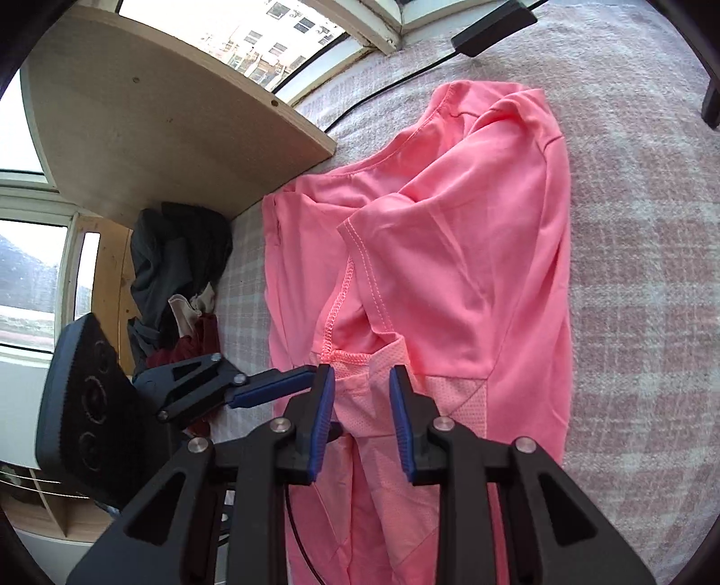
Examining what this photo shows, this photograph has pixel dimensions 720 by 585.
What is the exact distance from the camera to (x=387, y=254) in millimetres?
141

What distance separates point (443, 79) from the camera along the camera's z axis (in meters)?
0.157

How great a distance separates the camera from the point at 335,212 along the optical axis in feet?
0.654

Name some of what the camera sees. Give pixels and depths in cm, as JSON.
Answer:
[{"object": "pink T-shirt", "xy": [473, 252], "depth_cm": 12.7}]

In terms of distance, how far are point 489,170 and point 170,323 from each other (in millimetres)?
512

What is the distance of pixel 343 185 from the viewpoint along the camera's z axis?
0.209 m

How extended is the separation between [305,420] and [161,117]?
0.289m

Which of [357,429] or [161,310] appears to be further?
[161,310]

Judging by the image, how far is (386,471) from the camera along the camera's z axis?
13.4 cm

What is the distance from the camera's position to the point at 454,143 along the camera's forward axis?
0.481 feet

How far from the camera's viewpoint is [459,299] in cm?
12.6

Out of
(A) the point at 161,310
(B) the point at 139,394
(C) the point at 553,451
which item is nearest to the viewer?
(C) the point at 553,451

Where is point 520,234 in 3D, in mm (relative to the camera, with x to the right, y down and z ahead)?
(78, -32, 115)

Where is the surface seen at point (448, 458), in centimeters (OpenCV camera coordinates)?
(2.5, 4.4, 6.5)

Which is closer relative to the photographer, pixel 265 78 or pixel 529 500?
pixel 529 500

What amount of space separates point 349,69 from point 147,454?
0.389 meters

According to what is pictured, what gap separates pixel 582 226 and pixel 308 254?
7.36 inches

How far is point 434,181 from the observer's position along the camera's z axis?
0.455ft
